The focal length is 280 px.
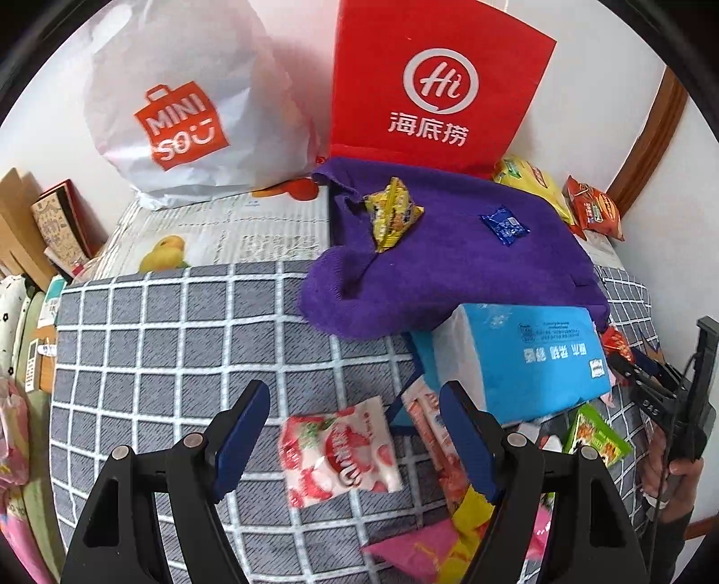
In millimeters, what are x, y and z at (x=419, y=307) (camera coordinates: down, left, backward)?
(-4, -46, -192)

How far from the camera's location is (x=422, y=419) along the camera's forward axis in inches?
6.17

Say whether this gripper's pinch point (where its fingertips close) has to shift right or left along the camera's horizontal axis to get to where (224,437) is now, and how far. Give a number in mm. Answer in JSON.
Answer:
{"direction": "left", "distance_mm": 39}

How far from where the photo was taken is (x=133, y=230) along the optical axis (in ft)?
0.814

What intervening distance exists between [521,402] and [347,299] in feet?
0.442

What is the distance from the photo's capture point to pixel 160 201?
258mm

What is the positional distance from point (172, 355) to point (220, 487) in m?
0.164

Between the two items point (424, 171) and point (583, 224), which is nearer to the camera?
point (424, 171)

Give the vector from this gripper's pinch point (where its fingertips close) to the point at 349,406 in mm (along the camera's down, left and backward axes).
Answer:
(32, 3, -56)

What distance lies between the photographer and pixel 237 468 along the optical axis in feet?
0.233

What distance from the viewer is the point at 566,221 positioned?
0.358 meters

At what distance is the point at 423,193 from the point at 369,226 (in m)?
0.113

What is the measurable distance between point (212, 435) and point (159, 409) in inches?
5.62

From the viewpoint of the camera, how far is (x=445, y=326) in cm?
20.0

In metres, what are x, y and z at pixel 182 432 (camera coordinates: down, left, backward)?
(0.087, 0.124, -0.158)

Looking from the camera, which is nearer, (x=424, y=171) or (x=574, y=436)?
(x=574, y=436)

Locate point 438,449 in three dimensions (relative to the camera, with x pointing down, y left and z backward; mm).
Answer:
(87, -53, -154)

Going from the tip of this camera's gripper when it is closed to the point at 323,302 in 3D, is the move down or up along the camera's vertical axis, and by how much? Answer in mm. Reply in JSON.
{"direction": "up", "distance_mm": 42}

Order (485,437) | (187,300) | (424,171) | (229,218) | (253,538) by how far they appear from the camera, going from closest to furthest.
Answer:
(485,437) → (253,538) → (187,300) → (229,218) → (424,171)

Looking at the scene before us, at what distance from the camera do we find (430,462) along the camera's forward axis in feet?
0.559

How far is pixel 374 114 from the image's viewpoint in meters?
0.249

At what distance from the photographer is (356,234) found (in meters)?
0.251

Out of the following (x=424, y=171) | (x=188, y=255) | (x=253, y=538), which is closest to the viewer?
(x=253, y=538)

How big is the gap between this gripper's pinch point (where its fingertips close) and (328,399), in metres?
0.066

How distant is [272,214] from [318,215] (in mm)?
50

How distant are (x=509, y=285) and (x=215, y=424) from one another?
287mm

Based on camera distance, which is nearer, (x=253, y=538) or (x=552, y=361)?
(x=253, y=538)
